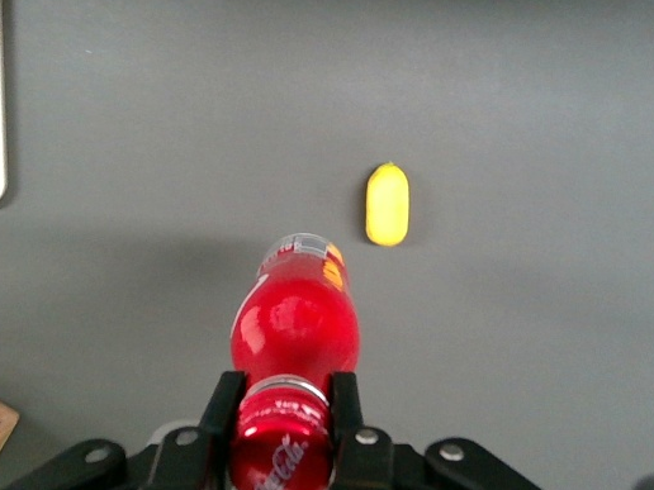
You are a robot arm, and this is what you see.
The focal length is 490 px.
<question>Estimate the real-world distance between point x=332, y=279 and point x=573, y=120.</question>
<answer>17.9 in</answer>
<question>Tell me how much more distant point x=195, y=374 is than point x=351, y=469.</question>
<answer>19.7 in</answer>
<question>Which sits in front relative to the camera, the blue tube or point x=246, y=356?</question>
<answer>no blue tube visible</answer>
<question>Point to a bottle, then give the depth in inches.</question>
<answer>x=288, y=377, 5.4 in</answer>
